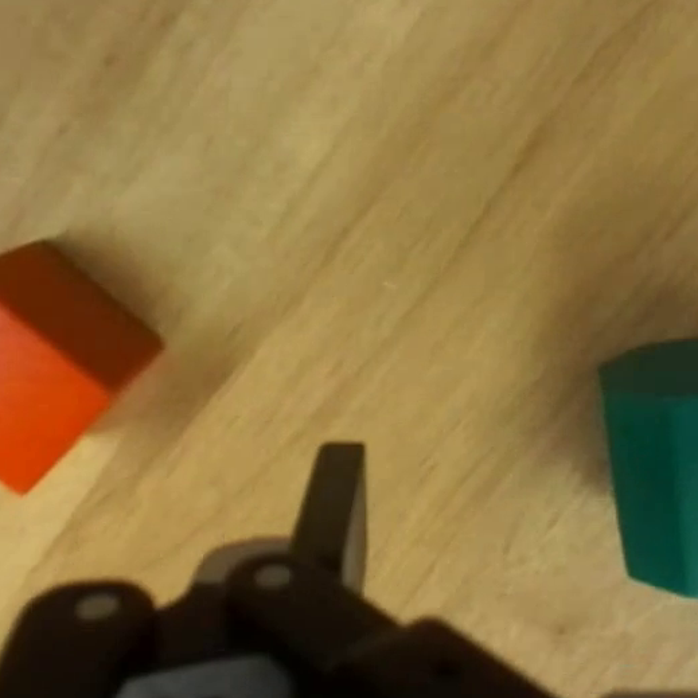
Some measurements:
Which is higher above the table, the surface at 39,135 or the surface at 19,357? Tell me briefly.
The surface at 19,357 is higher.
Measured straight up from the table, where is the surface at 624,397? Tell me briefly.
Its height is 0.029 m.
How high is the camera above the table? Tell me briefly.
It's 0.193 m up.
